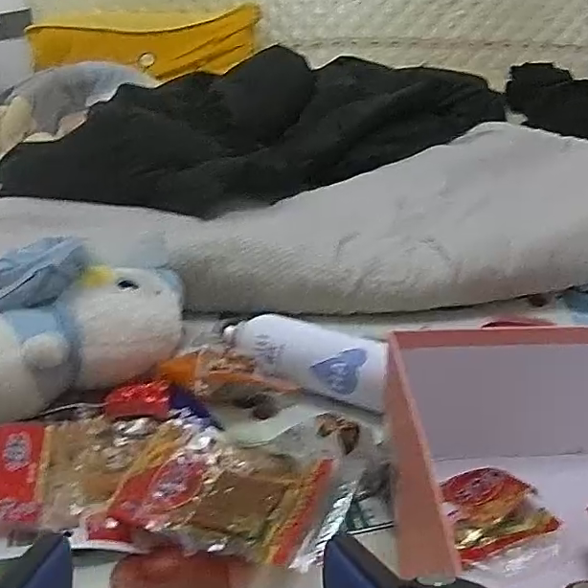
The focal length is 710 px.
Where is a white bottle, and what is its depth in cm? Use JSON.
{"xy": [331, 363], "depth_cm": 59.7}
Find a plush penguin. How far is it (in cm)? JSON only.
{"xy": [114, 324], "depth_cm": 61.5}
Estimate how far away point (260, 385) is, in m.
0.60
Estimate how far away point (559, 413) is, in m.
0.50
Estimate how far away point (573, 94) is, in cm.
131.0
